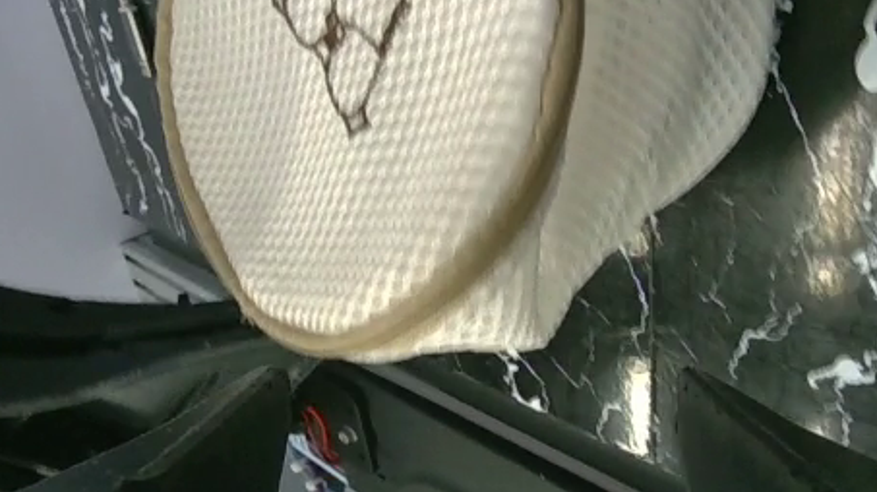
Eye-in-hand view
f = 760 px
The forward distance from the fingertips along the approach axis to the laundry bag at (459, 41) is six centimetres.
